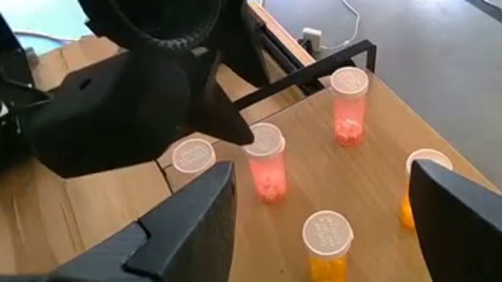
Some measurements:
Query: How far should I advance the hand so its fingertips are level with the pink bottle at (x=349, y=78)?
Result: Ignoring sideways offset, the pink bottle at (x=349, y=78) is ahead of the fingertips along the approach axis by 8.5 inches.
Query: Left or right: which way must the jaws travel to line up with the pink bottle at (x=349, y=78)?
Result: For alignment with the pink bottle at (x=349, y=78), the direction of travel is right.
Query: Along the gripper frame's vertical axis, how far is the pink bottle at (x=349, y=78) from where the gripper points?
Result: The up/down move of the end effector in its own frame that lines it up with the pink bottle at (x=349, y=78) is 1.8 inches down.
